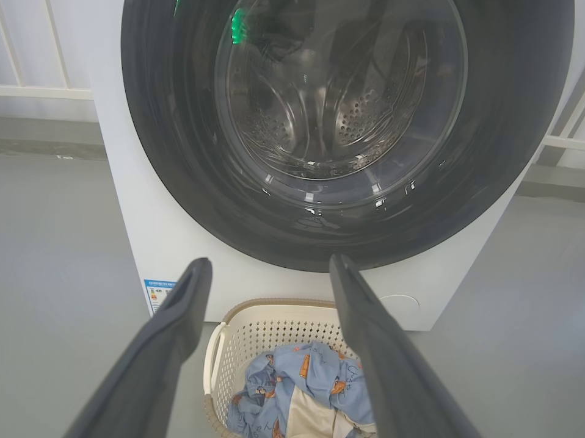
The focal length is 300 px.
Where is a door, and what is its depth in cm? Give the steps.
Location: (164, 151)
Edges: (138, 135), (542, 135)
Size in pixels = 542 − 138 = 404 px
True size ≈ 46.5 cm
Distance = focal length × true size ÷ size in pixels = 300 × 46.5 ÷ 404 = 34.5 cm
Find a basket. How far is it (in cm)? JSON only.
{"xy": [256, 328], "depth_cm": 52.6}
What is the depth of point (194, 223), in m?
0.455
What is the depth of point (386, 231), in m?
0.424
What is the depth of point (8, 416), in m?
0.440
